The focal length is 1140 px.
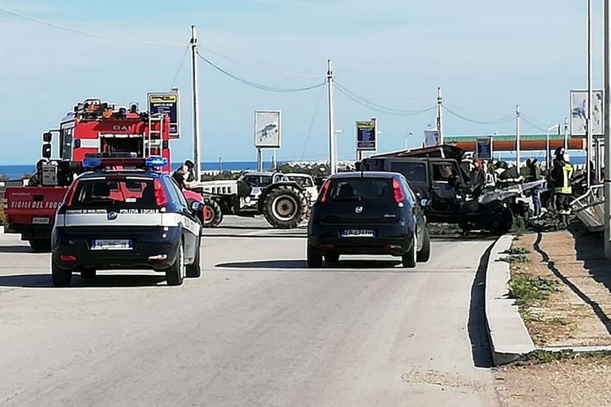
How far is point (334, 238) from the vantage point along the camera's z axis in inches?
730

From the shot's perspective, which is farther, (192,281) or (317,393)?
(192,281)

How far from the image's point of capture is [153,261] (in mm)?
15492

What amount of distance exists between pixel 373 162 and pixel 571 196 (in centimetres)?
556

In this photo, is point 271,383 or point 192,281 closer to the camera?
point 271,383

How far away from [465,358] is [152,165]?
13.2m

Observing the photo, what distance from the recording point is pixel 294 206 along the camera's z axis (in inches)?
1226

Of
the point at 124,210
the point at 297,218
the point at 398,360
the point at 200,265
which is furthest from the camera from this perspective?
the point at 297,218

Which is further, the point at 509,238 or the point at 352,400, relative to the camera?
the point at 509,238

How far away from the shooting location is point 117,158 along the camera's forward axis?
2372cm

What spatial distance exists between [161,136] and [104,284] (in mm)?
13018

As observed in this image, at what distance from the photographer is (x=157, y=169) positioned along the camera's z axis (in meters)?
21.7

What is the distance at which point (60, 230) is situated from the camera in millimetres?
15539

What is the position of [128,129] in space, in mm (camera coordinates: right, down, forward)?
(-4426, -1840, 28438)

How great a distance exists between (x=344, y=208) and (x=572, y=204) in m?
8.28

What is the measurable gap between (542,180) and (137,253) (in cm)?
2219

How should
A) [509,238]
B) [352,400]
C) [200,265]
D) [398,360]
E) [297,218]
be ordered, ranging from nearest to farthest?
[352,400] → [398,360] → [200,265] → [509,238] → [297,218]

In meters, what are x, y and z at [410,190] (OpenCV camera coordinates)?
(1.83, -0.23, 19.84)

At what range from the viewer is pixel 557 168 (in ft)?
94.8

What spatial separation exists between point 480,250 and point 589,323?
483 inches

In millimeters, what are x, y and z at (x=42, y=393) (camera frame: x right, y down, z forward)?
(-1997, 1447, 8641)

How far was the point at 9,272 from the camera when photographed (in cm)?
1877

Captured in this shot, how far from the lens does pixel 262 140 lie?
44.6 meters
